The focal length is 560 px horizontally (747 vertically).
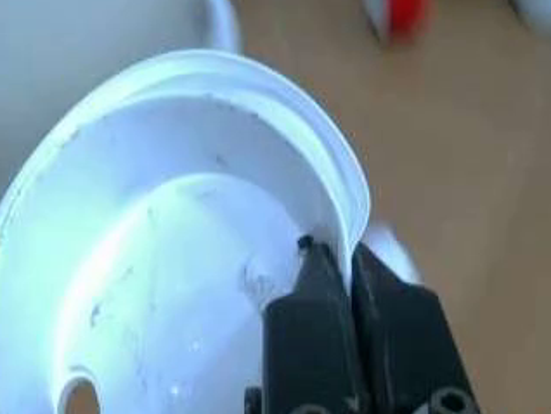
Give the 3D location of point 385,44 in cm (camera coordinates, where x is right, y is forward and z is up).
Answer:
(13.3, 69.1, 14.6)

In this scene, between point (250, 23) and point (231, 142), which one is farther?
point (250, 23)

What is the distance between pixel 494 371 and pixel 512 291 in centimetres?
6.7

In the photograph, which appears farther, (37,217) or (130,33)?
(130,33)

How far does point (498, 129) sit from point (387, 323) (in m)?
0.525

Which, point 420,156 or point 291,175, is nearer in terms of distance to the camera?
point 291,175

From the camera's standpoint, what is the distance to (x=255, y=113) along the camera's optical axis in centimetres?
16.2

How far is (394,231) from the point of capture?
51.6 cm

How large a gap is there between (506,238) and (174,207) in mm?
411

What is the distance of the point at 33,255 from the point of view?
16.5 cm

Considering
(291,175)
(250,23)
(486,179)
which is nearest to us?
(291,175)

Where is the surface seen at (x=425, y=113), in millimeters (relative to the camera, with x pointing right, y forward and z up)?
(162, 613, 75)

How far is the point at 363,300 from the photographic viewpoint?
128 millimetres

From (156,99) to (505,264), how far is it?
0.405 m

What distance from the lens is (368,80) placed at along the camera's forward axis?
651mm

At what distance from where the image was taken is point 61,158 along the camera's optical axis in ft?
0.547

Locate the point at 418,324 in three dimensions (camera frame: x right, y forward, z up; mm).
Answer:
(30, 117, -19)

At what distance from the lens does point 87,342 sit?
16.9cm

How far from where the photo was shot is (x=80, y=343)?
0.169 meters

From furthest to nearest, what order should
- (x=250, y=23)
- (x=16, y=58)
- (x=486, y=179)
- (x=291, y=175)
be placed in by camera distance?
1. (x=250, y=23)
2. (x=486, y=179)
3. (x=16, y=58)
4. (x=291, y=175)

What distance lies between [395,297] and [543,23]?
63.8 centimetres

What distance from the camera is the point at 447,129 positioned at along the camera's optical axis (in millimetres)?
596

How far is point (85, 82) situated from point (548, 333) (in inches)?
14.88
